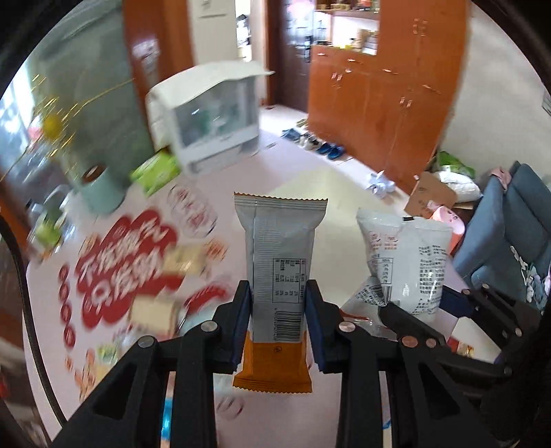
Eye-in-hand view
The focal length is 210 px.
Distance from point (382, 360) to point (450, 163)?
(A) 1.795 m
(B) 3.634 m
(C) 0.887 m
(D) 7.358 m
A
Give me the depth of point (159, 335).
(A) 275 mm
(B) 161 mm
A
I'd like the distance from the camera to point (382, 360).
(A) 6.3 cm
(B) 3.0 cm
A
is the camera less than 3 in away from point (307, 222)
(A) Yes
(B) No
B
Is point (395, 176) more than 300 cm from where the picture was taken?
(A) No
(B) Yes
A
